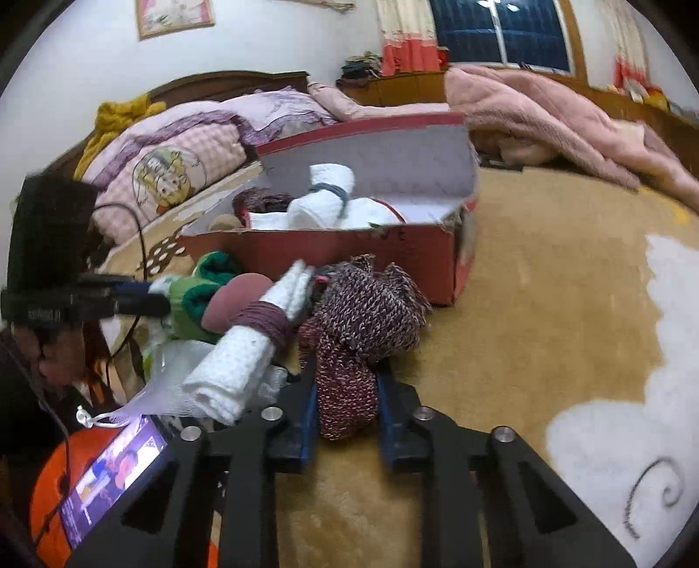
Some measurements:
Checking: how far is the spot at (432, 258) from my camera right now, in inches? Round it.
The camera is 5in from the spot at (432, 258).

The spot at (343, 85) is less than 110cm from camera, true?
no

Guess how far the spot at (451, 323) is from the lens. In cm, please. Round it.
About 14cm.

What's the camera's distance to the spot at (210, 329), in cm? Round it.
It's about 15cm away.

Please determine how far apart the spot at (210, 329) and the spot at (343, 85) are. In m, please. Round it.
About 2.78m.

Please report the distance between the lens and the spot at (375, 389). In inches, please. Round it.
Estimated at 4in.

